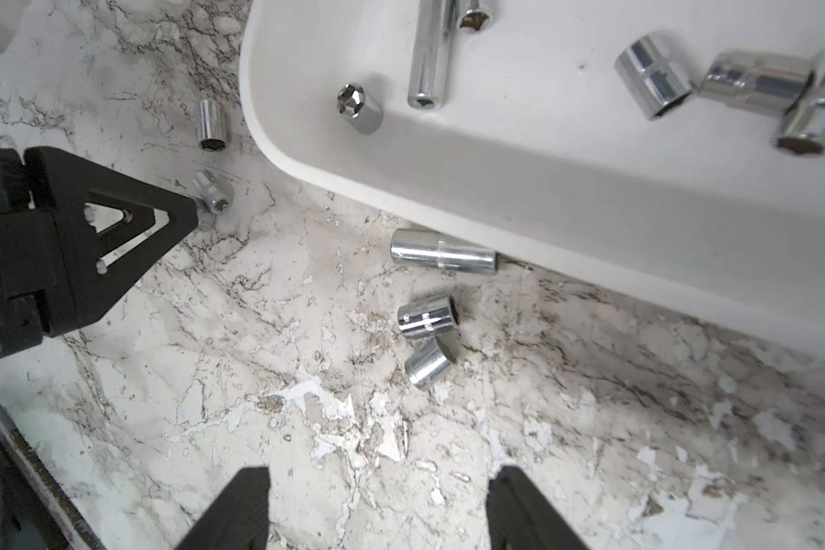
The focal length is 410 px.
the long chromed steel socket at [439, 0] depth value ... 18.7 centimetres
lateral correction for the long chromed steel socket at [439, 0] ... Right
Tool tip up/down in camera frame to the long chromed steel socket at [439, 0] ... Up
